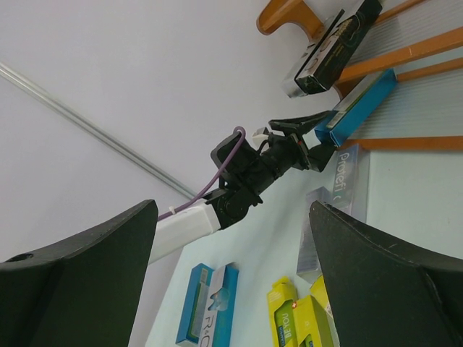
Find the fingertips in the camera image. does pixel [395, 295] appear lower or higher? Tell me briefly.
Pixel [395, 295] is lower in the camera image.
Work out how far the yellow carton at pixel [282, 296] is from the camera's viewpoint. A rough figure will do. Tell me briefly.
Approximately 456 mm.
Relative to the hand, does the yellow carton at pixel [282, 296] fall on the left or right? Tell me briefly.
Right!
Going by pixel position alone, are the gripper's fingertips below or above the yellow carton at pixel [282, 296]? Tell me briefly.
In the photo, the gripper's fingertips are above the yellow carton at pixel [282, 296].
